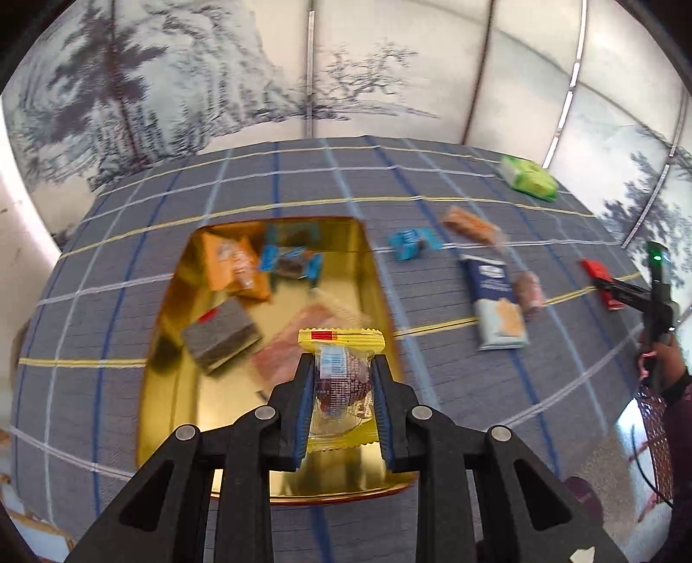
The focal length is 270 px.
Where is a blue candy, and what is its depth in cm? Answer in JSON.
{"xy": [411, 245], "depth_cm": 28.2}
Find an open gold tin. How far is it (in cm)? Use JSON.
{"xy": [173, 390], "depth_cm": 17.5}
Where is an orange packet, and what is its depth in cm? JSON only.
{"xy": [472, 225], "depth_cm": 32.6}
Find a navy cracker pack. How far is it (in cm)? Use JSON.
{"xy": [495, 303], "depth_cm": 24.5}
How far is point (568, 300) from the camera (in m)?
0.277
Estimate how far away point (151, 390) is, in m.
0.143
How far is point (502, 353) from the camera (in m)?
0.227
